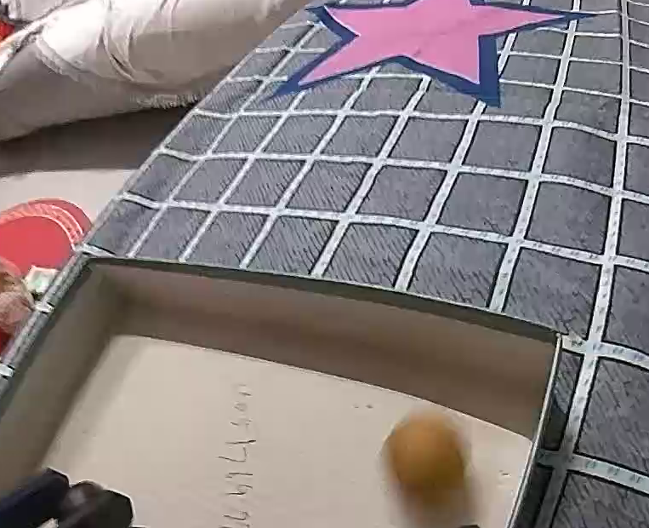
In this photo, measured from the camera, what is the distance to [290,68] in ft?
1.213

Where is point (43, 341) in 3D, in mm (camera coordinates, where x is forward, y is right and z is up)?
(215, -129, -30)

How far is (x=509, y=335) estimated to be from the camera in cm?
14.8

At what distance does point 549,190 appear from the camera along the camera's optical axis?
0.723ft

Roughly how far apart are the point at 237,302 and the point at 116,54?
1.293 m

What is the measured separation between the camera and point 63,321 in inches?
8.79

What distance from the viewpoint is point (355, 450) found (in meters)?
0.165

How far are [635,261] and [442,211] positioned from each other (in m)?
0.086

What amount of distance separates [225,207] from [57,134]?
2083 mm

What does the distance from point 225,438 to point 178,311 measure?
67 mm

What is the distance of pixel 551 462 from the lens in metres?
0.145

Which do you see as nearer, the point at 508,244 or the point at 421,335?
the point at 421,335

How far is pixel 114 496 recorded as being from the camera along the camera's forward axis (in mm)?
150

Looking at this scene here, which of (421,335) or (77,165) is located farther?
(77,165)

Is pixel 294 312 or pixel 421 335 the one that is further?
pixel 294 312

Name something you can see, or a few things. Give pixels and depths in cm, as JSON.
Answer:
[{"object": "checked cloth", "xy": [570, 180], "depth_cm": 22.0}]

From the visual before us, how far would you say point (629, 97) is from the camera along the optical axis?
25.2 cm

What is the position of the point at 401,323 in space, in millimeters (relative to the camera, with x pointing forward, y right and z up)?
(170, 25, -19)
